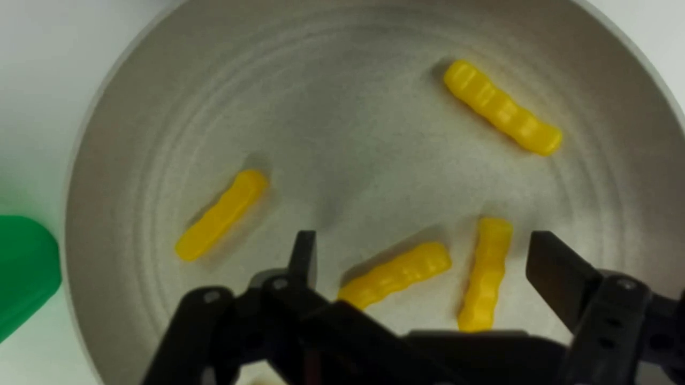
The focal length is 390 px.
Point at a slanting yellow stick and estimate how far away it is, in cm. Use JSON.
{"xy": [396, 273], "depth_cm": 17.4}
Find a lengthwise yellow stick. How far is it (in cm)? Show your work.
Position in the image: (485, 273)
Opposite edges: (470, 272), (502, 279)
Size in pixels = sqrt((502 - 470)^2 + (279 - 272)^2) = 33 px
Actual size: about 1.4 cm
Depth = focal length * actual size / size in pixels = 390 * 1.4 / 33 = 16.5 cm
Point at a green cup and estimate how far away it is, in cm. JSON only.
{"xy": [26, 272], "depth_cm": 18.1}
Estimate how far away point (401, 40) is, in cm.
16.2
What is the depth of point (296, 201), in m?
0.181
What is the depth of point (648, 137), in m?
0.140
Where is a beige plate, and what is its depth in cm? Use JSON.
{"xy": [348, 134], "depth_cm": 17.3}
